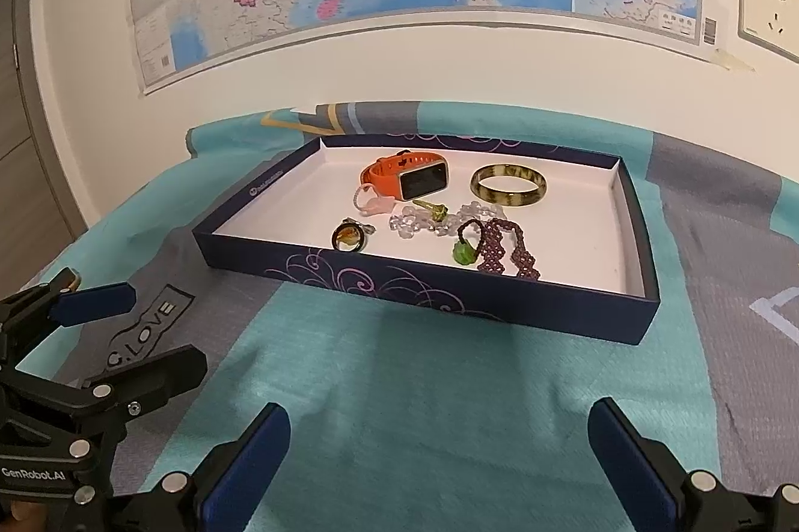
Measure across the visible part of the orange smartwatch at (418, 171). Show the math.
Actual size ≈ 6.2 cm
Edges: (372, 185), (447, 163)
Apparent size = √((447 − 372)² + (185 − 163)²) = 78 px
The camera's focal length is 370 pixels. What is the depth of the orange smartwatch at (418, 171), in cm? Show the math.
Depth = focal length × actual size ÷ apparent size = 370 × 6.2 ÷ 78 = 29.4 cm
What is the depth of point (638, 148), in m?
0.311
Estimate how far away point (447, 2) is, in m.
0.292
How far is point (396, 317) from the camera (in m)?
0.195
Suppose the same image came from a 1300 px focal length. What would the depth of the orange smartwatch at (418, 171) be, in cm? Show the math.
Depth = focal length × actual size ÷ apparent size = 1300 × 6.2 ÷ 78 = 103.3 cm
